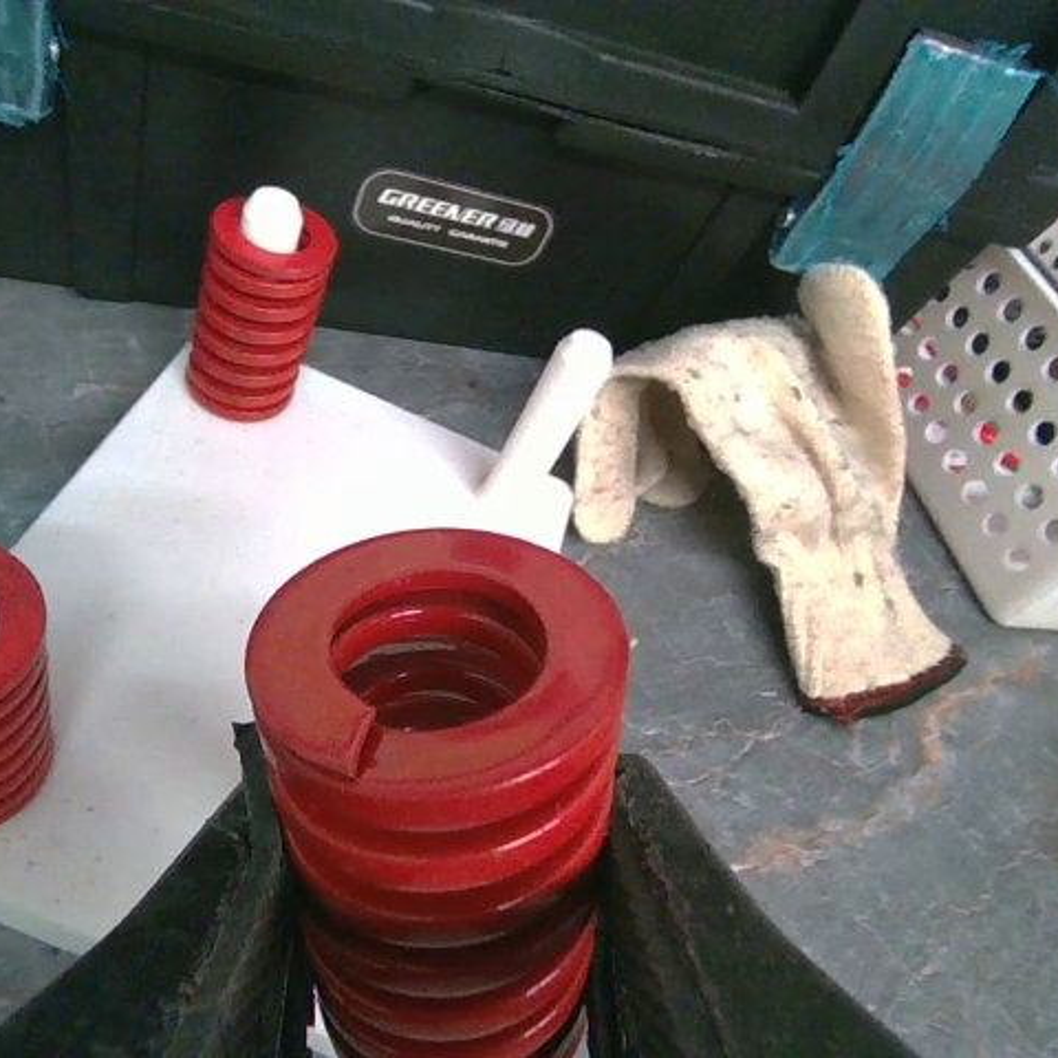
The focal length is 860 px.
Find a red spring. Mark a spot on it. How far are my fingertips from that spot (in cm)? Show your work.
Where the fingertips would meet: pixel (467, 840), depth ≈ 9.5 cm
Red spring: pixel (439, 671), depth ≈ 8.8 cm
Ahead = object depth - fingertip depth = 8.8 - 9.5 = -0.7 cm
Right of the fingertips ≈ -0.3 cm
Down from the fingertips ≈ -2.0 cm
Straight-line distance = sqrt(ahead^2 + right^2 + down^2) = sqrt((-0.7)^2 + (-0.3)^2 + (-2.0)^2) = 2.1 cm
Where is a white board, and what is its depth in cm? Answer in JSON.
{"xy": [190, 516], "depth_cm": 21.3}
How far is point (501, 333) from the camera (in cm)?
29.9
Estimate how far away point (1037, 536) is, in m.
0.28
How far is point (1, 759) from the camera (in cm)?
13.9
